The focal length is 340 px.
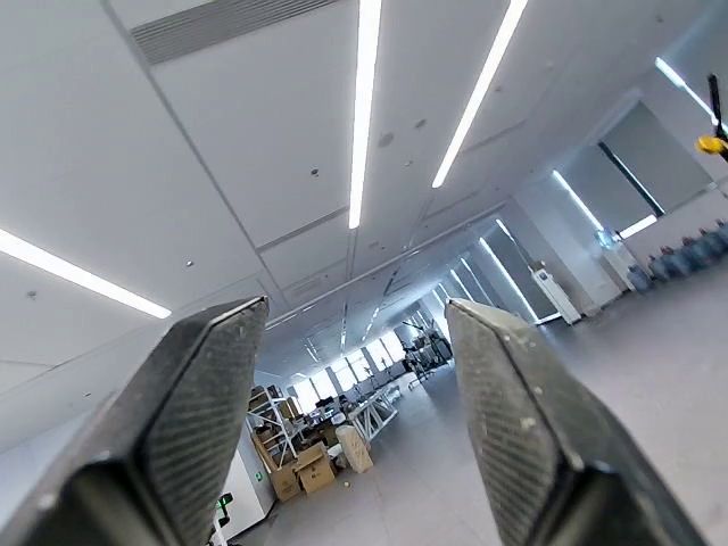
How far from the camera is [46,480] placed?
0.144ft

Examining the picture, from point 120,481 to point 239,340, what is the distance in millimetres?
38

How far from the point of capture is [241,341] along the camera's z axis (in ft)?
0.281

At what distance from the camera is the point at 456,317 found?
0.090m

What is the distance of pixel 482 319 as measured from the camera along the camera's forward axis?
0.076 meters

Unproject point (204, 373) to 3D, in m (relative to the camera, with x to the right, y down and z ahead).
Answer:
(-0.031, 0.016, 0.067)

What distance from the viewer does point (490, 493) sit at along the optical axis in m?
0.072

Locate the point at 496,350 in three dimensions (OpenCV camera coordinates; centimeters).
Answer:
(2.6, 1.2, 6.8)

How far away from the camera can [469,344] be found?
3.21 inches

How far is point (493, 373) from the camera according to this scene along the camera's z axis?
69mm

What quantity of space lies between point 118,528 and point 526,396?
67 millimetres

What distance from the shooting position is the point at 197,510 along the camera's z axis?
0.211 feet

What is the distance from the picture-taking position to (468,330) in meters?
0.082

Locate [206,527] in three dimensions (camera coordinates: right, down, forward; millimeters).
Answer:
(-31, 46, 67)
